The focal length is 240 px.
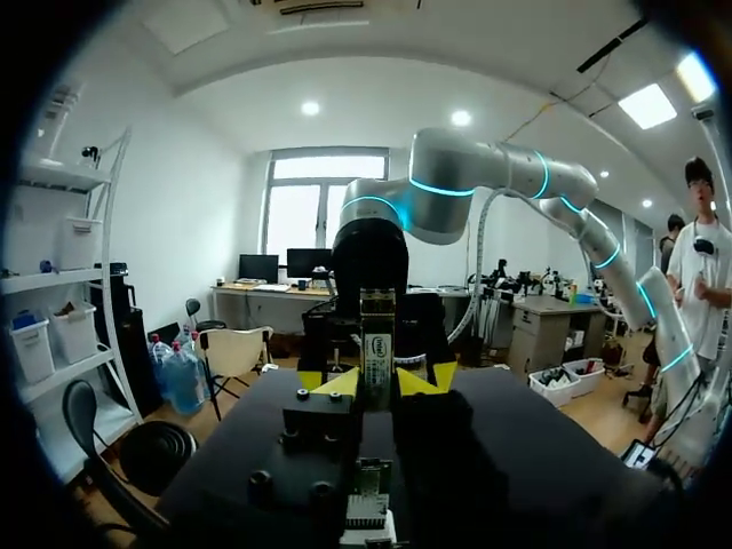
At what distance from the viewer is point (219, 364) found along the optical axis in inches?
43.32

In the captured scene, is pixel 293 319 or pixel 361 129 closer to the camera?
pixel 361 129

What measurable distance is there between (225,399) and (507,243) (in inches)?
137.45

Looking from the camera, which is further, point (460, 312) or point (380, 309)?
point (460, 312)

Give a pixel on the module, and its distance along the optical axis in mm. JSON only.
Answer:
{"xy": [376, 332], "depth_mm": 105}

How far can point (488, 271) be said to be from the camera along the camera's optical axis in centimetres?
287.4

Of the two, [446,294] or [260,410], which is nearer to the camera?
[260,410]

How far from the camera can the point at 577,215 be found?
1.352 ft

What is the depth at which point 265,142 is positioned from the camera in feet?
8.280

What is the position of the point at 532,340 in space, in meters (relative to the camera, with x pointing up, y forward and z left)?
(-0.480, 1.577, -1.229)

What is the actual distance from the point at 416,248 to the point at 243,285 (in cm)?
213.1

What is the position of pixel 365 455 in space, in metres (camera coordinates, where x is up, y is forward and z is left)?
(-0.274, 0.302, 0.018)

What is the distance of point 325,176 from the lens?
2966 mm

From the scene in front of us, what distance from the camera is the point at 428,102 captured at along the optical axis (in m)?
1.758

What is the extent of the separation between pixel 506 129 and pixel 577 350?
238.6 cm

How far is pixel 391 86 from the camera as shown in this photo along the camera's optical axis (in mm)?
1560

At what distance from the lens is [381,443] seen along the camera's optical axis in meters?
0.334

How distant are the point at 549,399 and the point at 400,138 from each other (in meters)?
3.063
